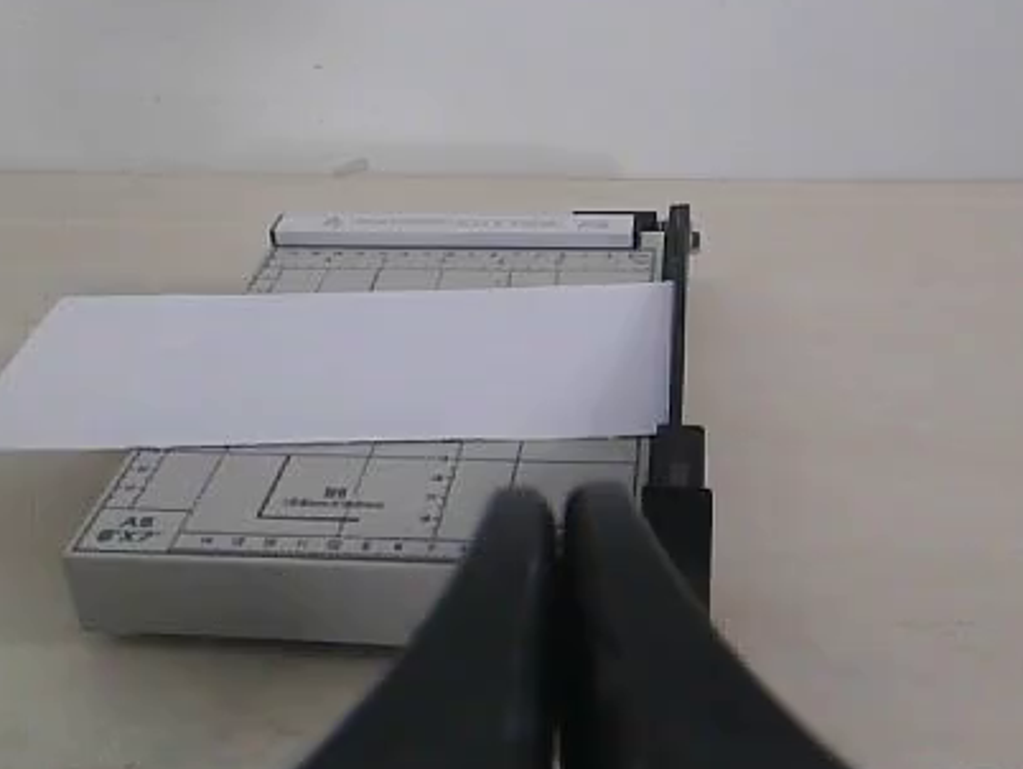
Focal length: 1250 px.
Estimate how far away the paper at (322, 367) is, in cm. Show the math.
Physical span ≈ 25.3 cm
Endpoints: (2, 375), (668, 359)
Span in pixels = √((668 - 2)² + (375 - 359)²) = 666 px
Depth = focal length × physical span / span in pixels = 1250 × 25.3 / 666 = 47.5 cm
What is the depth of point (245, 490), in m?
0.41
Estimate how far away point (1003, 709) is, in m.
0.36
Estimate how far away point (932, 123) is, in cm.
66.1
